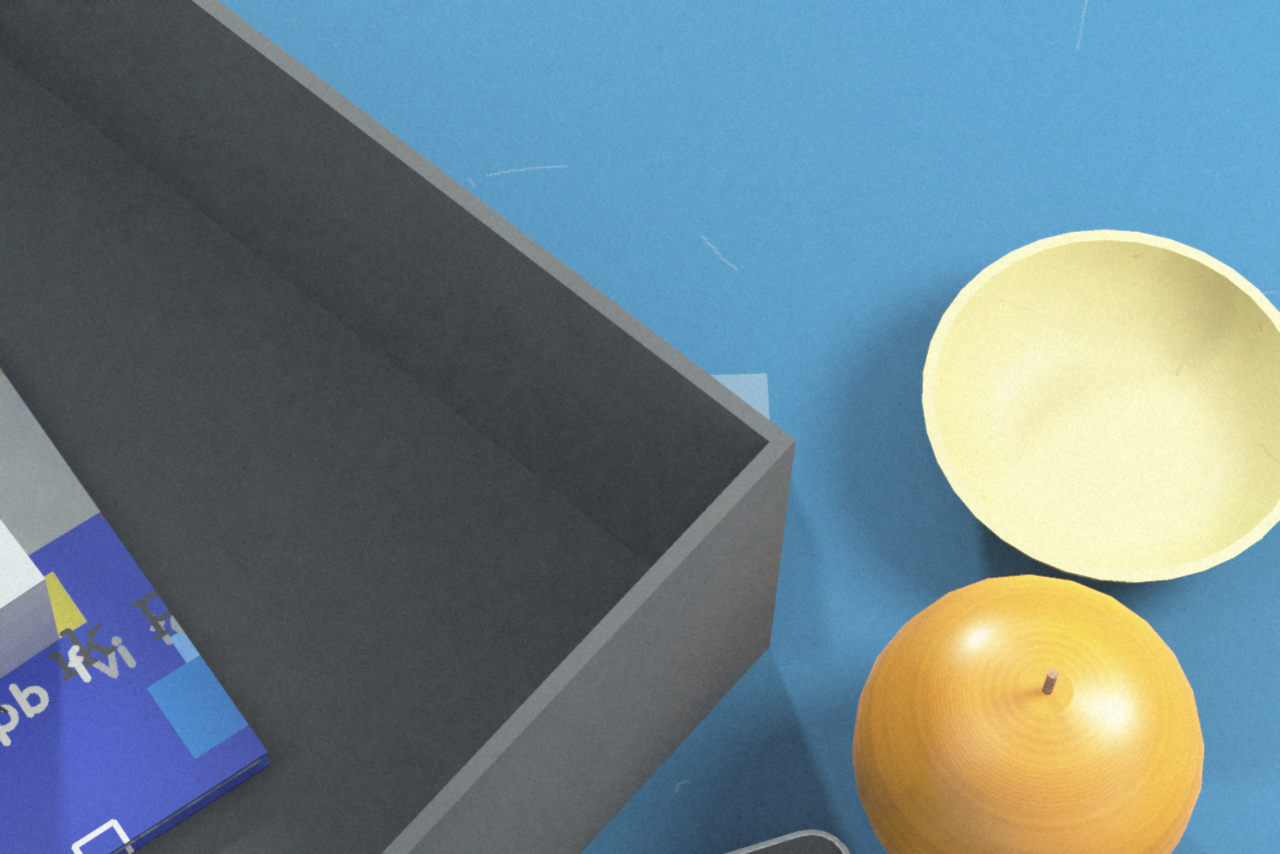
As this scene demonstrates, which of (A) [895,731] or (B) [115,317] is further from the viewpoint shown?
(B) [115,317]

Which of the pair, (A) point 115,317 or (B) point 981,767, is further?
(A) point 115,317

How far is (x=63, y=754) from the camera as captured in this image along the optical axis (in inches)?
30.28

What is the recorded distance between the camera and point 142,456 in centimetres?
81.6

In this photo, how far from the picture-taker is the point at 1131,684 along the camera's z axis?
715 mm

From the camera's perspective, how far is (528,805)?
70.1 centimetres

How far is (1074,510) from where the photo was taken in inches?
31.93

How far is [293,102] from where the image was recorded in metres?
0.743

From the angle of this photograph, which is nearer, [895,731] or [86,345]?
[895,731]

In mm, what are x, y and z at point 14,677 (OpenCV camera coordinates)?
(-158, 63, 778)

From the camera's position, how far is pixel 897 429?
0.826 m

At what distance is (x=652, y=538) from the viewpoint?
787 millimetres

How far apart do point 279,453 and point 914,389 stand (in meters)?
0.171

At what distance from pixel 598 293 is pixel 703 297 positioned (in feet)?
0.458

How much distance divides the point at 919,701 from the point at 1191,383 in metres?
0.156

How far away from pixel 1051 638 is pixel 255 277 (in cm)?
25.2

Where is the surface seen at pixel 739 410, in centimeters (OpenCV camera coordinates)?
(2.2, -0.4, 69.3)

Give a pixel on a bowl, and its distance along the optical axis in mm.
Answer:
(1111, 405), 825 mm
